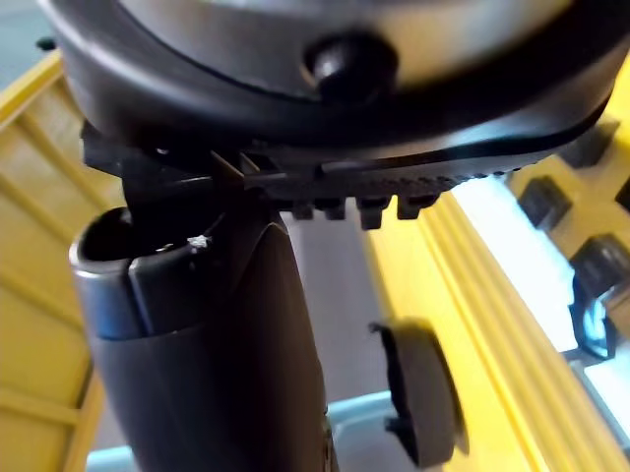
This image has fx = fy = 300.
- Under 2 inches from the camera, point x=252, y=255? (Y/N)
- N
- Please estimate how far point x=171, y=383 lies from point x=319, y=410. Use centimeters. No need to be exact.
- 5 centimeters
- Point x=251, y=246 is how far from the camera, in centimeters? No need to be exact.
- 7 centimeters
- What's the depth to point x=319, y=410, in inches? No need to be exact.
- 4 inches
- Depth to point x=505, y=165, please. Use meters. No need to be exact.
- 0.07 meters
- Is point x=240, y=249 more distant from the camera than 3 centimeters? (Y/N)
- Y
